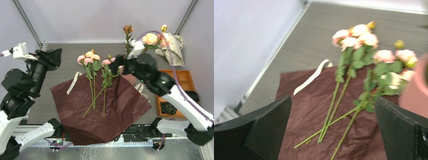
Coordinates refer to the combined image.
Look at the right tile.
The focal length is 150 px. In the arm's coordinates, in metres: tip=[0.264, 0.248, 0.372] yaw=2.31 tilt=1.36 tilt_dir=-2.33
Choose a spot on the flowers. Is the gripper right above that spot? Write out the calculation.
Flowers: pixel (355, 40)
Spot straight below the gripper: (370, 136)
Offset right in the image ≈ -0.012 m
Offset up in the image ≈ 0.340 m
Image right, in the arm's axes = (cos(yaw), sin(yaw)) = (cos(2.31), sin(2.31)) = (-0.674, 0.739)
Image up, in the arm's axes = (-sin(yaw), cos(yaw)) = (-0.739, -0.674)
Move = offset right × image right + offset up × image up = -0.012 × (-0.674, 0.739) + 0.340 × (-0.739, -0.674) = (-0.243, -0.238) m
New position = tip + move = (0.264, 0.248) + (-0.243, -0.238) = (0.021, 0.010) m
Distance to move = √((-0.243)² + (-0.238)²) = 0.340 m
Lined up (within 0.02 m)? 0.340 ≥ 0.02, so no
